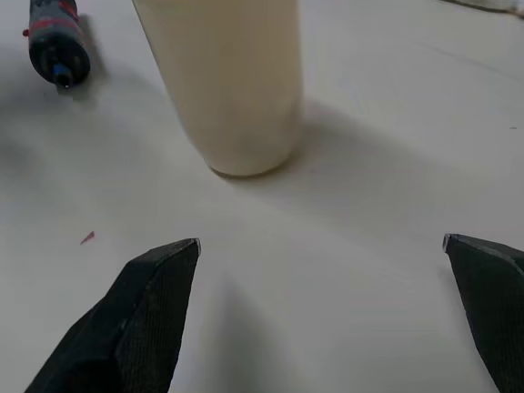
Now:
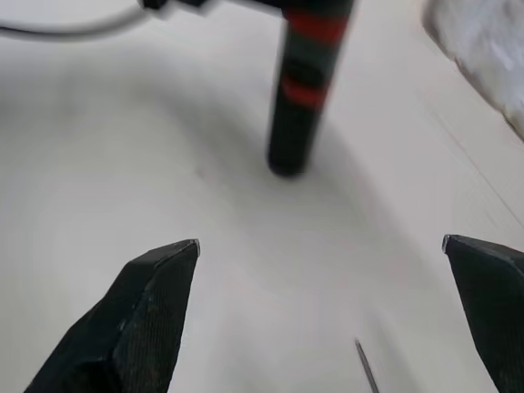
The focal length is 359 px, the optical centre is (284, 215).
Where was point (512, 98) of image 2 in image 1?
out of view
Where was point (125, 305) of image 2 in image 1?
on the gripper
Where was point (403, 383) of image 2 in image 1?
out of view
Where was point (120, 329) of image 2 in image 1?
on the gripper
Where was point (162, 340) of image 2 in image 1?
on the gripper
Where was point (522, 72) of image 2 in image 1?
out of view
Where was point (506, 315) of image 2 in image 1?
on the gripper
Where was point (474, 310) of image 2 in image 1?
on the gripper
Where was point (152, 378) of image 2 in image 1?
on the gripper
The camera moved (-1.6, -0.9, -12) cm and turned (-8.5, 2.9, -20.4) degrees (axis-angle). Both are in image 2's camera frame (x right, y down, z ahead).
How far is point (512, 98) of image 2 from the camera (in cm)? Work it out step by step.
Match in image 1: out of view, so can't triangulate
Estimated depth ≈ 34.1 cm
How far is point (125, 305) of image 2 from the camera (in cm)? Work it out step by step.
Match in image 1: it moves with the camera, so can't triangulate
Estimated depth ≈ 6.3 cm
